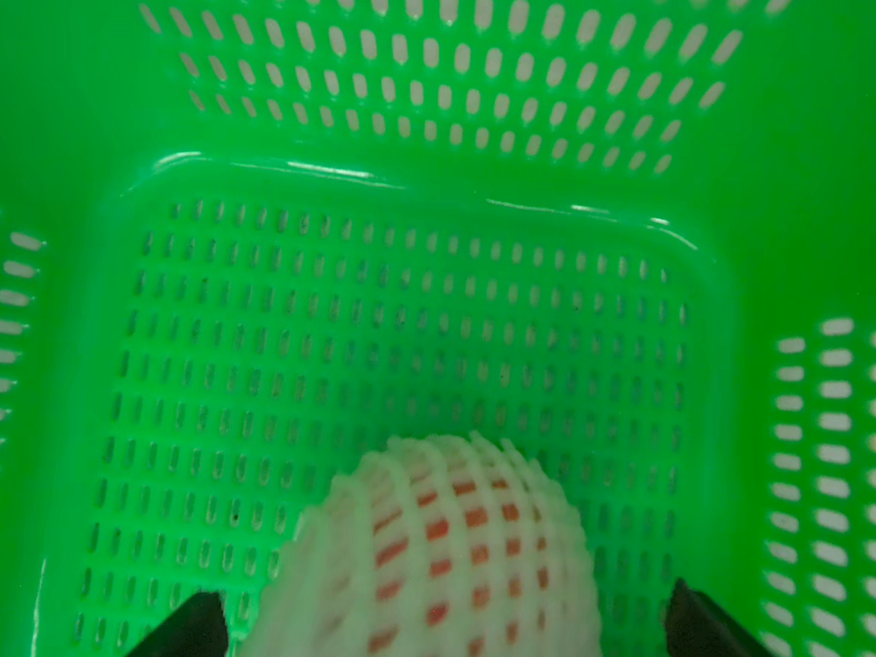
How much more must the gripper move forward for its fingers to be level with the rearmost wrapped apple? 8 millimeters
What's the planar correction from the current tool axis to the rearmost wrapped apple? 2 millimeters left, then 8 millimeters up
